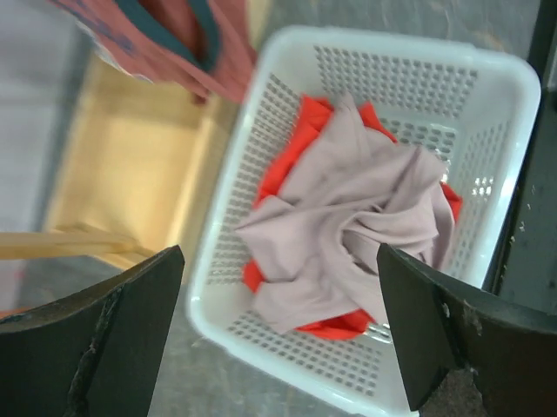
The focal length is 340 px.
Q1. Which is more close to camera, the point at (57, 122) or the point at (190, 118)?
A1. The point at (190, 118).

Q2. Which is more close to camera, the point at (489, 329) or the point at (392, 281)?
A2. The point at (489, 329).

Q3. Which is more close to camera, the point at (285, 344) or the point at (188, 159)?
A3. The point at (285, 344).

Q4. Tell me the distance between the point at (532, 291) and the point at (392, 281). Give it in cm. No need to be exact.
A4. 33 cm.

